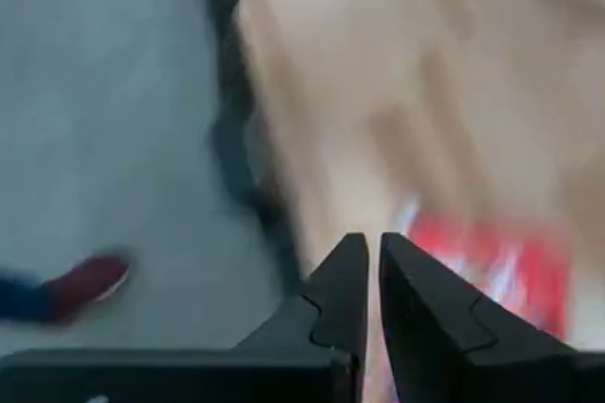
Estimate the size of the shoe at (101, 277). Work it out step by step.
Actual span ~ 17.9 cm
Edges: (53, 305), (128, 262)
Apparent span = sqrt((128 - 53)**2 + (305 - 262)**2) = 86 px
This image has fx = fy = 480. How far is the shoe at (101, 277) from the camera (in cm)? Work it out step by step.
Distance = focal length * actual span / apparent span = 480 * 17.9 / 86 = 99.9 cm
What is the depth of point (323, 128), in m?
0.289
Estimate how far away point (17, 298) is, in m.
0.886
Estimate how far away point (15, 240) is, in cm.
118.3
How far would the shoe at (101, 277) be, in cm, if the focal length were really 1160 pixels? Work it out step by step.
Distance = focal length * actual span / apparent span = 1160 * 17.9 / 86 = 241.4 cm
